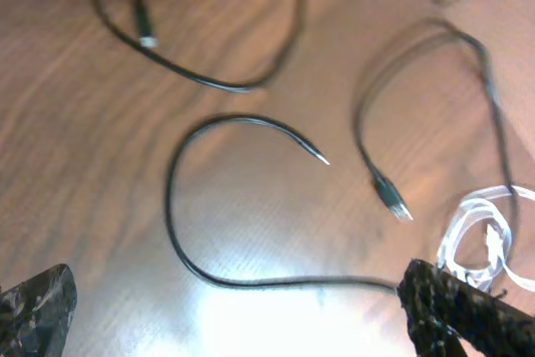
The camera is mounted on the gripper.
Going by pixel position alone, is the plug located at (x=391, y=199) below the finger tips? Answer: no
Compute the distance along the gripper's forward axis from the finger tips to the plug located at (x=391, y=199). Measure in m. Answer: 0.201 m
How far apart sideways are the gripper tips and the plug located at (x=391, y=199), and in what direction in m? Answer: right 0.150 m
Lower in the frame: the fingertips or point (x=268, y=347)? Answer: point (x=268, y=347)
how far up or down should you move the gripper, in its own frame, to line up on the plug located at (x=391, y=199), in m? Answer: down 0.074 m
